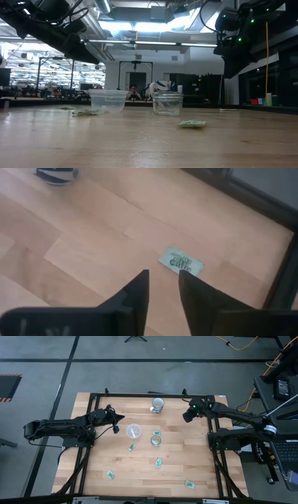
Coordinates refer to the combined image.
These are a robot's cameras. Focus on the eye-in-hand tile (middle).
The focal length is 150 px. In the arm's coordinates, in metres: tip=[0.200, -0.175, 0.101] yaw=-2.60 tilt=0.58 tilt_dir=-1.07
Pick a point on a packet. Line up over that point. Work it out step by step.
Packet: at (180, 263)
Spot straight below the gripper: (154, 281)
Error right in the picture ≈ 0.040 m
Error up in the picture ≈ 0.026 m
Picture right, in the arm's axes = (cos(yaw), sin(yaw)) = (cos(-2.60), sin(-2.60)) = (-0.857, -0.516)
Picture up, in the arm's axes = (-sin(yaw), cos(yaw)) = (0.516, -0.857)
Move = error right × picture right + error up × picture up = 0.040 × (-0.857, -0.516) + 0.026 × (0.516, -0.857) = (-0.021, -0.043) m
New position = tip + move = (0.200, -0.175) + (-0.021, -0.043) = (0.179, -0.218) m
Distance to move = √((-0.021)² + (-0.043)²) = 0.048 m
Lined up before moving (within 0.02 m)? 0.048 ≥ 0.02, so no
